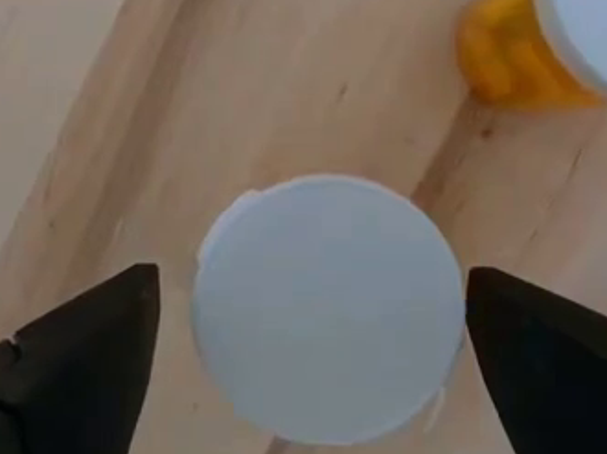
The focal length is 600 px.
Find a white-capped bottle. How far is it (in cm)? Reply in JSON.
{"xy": [330, 309], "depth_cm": 10.2}
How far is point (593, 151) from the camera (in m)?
0.17
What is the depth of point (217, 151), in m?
0.17
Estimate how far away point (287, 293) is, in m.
0.10
